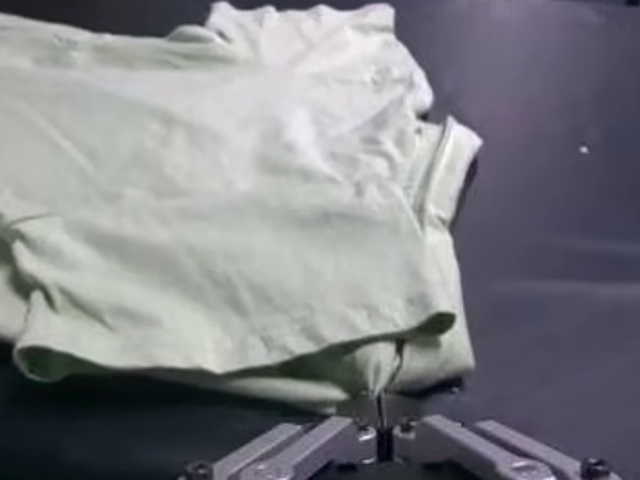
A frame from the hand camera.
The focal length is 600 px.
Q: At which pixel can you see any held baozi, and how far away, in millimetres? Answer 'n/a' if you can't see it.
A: n/a
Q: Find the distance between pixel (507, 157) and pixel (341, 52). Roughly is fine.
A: 164 millimetres
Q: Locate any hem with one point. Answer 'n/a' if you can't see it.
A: (391, 365)
